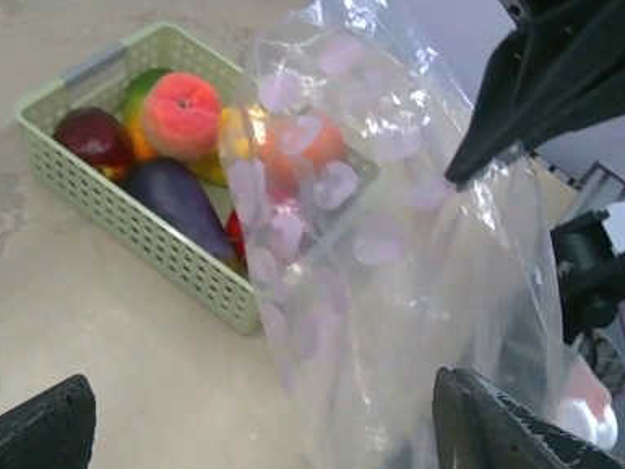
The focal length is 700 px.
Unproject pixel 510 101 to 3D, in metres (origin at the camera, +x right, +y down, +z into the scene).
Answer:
(0.087, -0.058, 0.310)

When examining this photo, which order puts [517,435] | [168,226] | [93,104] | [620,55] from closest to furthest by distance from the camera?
[517,435] → [620,55] → [168,226] → [93,104]

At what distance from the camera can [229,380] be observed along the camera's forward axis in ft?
1.971

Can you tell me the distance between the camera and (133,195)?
2.048 ft

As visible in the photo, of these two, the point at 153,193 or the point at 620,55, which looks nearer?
the point at 620,55

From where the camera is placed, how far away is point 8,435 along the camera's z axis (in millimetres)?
98

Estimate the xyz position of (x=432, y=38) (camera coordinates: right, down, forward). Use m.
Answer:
(0.161, -0.263, 0.947)

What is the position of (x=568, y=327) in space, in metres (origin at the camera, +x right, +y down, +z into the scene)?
(0.228, 0.082, 0.616)

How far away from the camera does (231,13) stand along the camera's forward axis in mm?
912

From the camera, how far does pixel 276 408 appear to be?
23.50 inches

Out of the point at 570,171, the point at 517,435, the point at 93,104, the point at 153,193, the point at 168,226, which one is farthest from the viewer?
the point at 570,171

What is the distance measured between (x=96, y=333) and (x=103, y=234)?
106mm

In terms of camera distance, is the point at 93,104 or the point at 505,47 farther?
the point at 93,104

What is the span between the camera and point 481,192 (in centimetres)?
31.0

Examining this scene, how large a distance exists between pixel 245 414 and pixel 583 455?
51.4cm

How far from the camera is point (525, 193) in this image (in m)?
0.314

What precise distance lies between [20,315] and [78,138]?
166mm

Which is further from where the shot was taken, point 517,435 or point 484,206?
point 484,206

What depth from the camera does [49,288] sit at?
1.999 feet

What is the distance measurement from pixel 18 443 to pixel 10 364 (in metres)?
0.512

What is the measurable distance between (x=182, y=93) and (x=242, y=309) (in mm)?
204

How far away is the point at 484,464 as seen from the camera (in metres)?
0.109

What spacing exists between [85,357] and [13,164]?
0.222m
